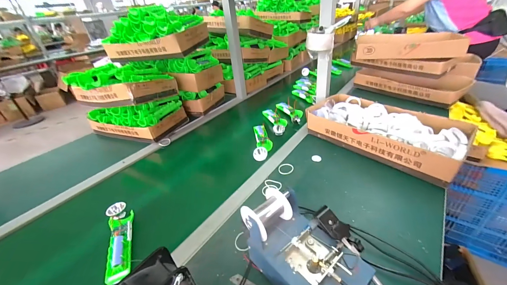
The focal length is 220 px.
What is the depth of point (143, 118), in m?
0.90
